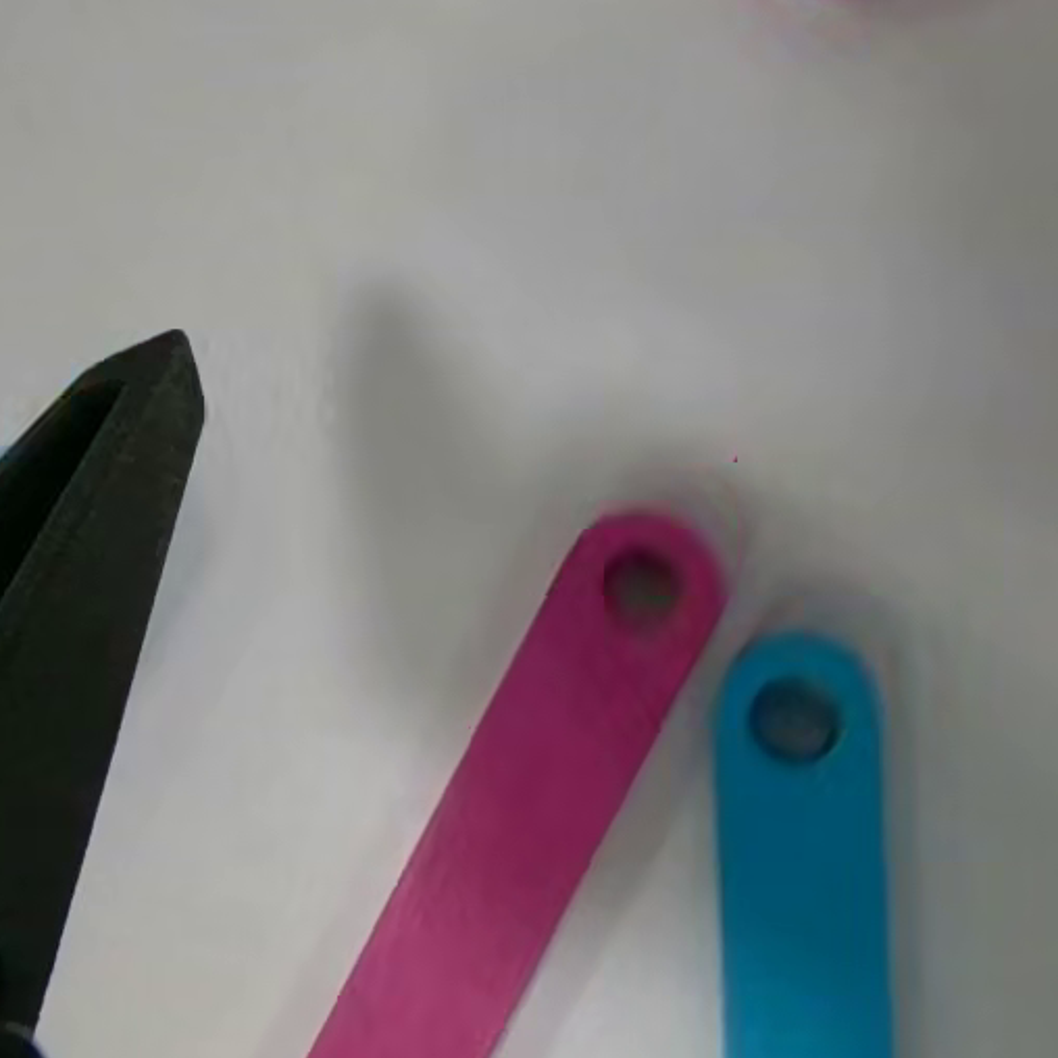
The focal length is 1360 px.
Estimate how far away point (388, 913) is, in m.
0.148
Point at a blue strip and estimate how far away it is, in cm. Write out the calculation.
Pixel: (802, 873)
Endpoints: (721, 893), (886, 887)
Apparent span = √((886 - 721)² + (893 - 887)²) = 165 px
True span ≈ 1.7 cm
Depth = focal length × true span / apparent span = 1360 × 1.7 / 165 = 14.0 cm
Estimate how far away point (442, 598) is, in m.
0.157
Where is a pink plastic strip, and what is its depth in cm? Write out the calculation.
Pixel: (609, 648)
Endpoints: (436, 812), (575, 884)
Apparent span = √((575 - 436)² + (884 - 812)²) = 157 px
True span ≈ 1.7 cm
Depth = focal length × true span / apparent span = 1360 × 1.7 / 157 = 14.7 cm
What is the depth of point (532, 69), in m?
0.160
